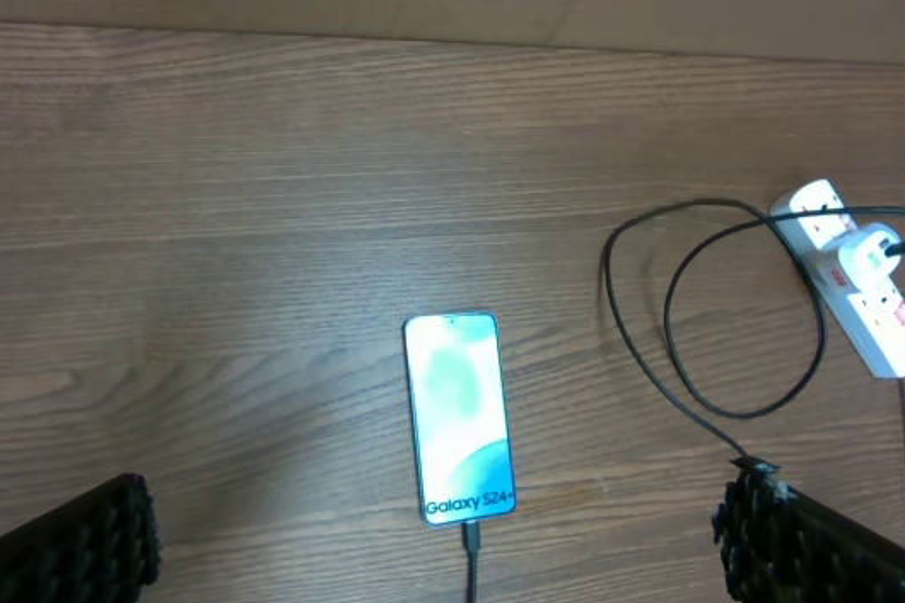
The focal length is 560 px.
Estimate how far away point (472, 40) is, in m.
0.49
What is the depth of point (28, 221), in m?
0.38
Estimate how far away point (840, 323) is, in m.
0.55
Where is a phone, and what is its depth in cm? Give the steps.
Pixel: (451, 340)
Edge pixels: (448, 315), (470, 520)
Apparent span = √((470 − 448)² + (520 − 315)²) = 206 px
Real span ≈ 15.8 cm
Depth = focal length × real span / apparent span = 560 × 15.8 / 206 = 43.0 cm
